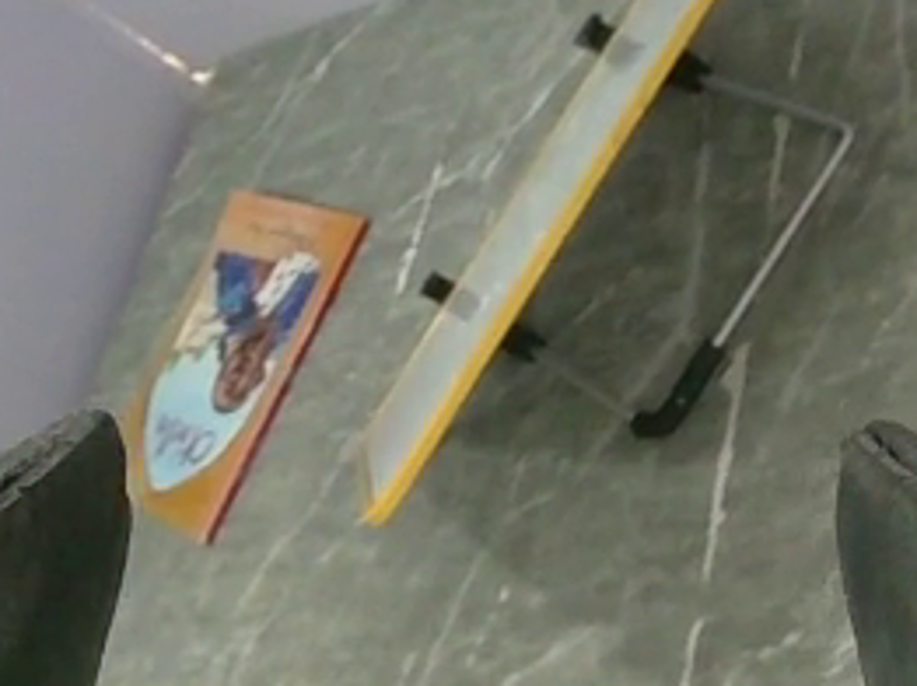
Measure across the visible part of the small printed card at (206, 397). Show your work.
True span ≈ 19.5 cm
Endpoints: (149, 512), (303, 205)
Span in pixels = sqrt((303 - 149)^2 + (512 - 205)^2) = 343 px
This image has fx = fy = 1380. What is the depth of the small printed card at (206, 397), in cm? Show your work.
Depth = focal length * true span / span in pixels = 1380 * 19.5 / 343 = 78.5 cm
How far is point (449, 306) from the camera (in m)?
0.622
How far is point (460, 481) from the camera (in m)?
0.629
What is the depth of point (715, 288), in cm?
58.4
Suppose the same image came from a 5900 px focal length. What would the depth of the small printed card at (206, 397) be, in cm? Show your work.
Depth = focal length * true span / span in pixels = 5900 * 19.5 / 343 = 335.4 cm
